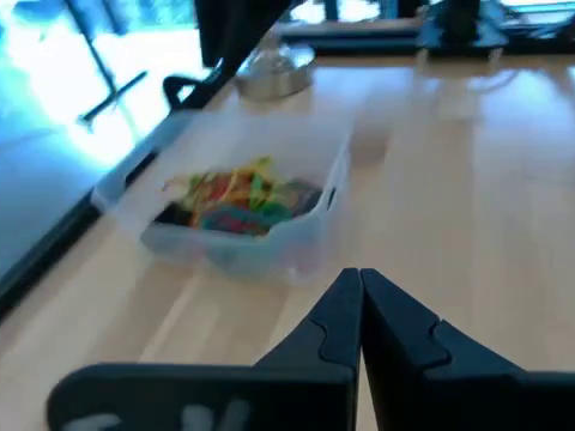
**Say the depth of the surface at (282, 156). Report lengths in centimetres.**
40

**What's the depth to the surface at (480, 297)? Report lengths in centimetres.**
28

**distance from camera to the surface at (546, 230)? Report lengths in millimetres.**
316

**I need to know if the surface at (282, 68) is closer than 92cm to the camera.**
Yes.

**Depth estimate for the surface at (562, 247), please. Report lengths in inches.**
12

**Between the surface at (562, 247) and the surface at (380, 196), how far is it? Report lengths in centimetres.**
16

